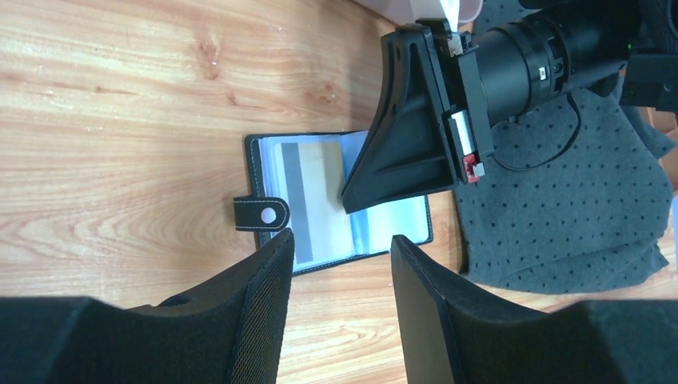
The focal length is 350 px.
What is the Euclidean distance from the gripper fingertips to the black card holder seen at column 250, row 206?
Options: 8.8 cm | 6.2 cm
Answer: 8.8 cm
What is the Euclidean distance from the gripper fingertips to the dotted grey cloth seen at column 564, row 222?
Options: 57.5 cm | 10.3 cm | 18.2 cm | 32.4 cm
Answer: 32.4 cm
